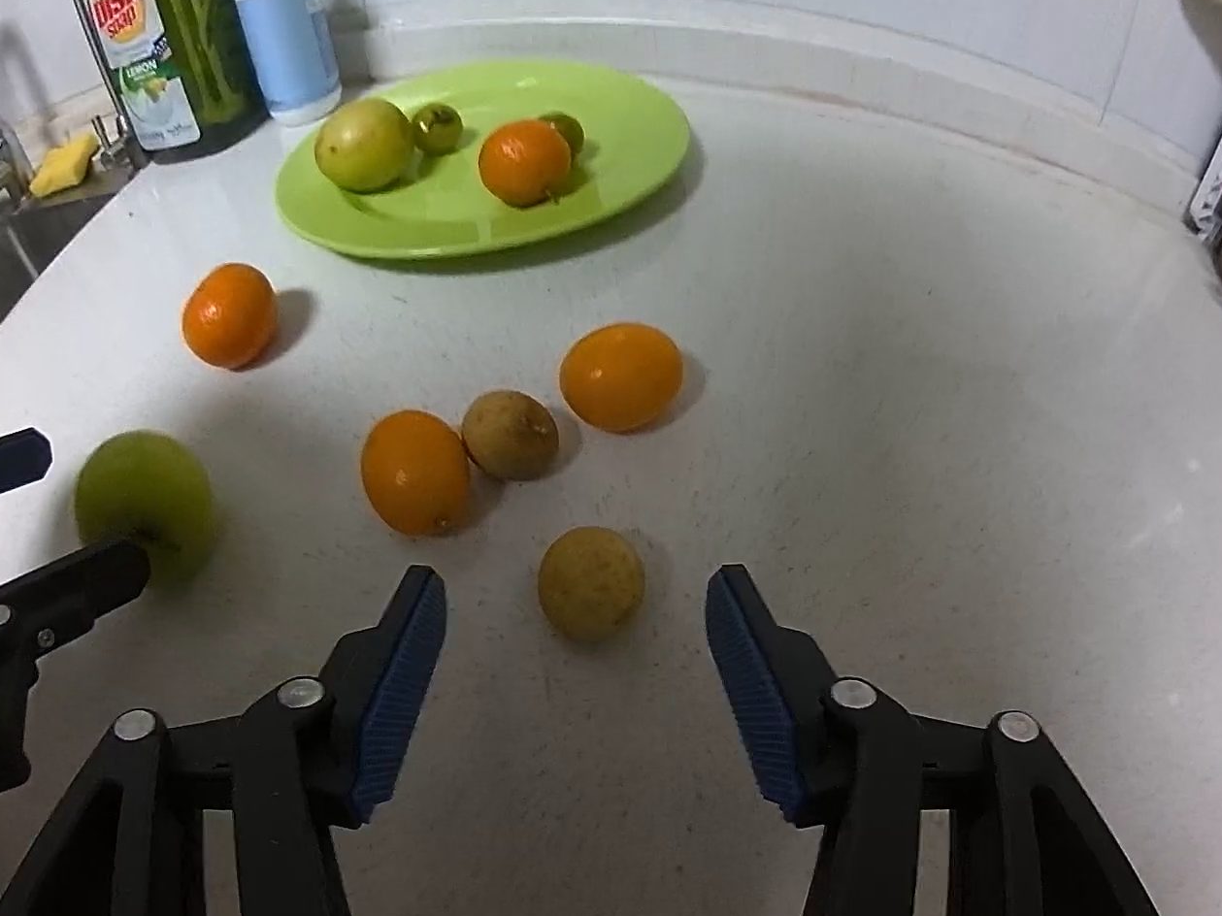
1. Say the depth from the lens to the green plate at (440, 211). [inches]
10.5 in
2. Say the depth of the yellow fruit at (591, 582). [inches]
5.4 in
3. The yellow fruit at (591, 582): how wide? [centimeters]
2.7 cm
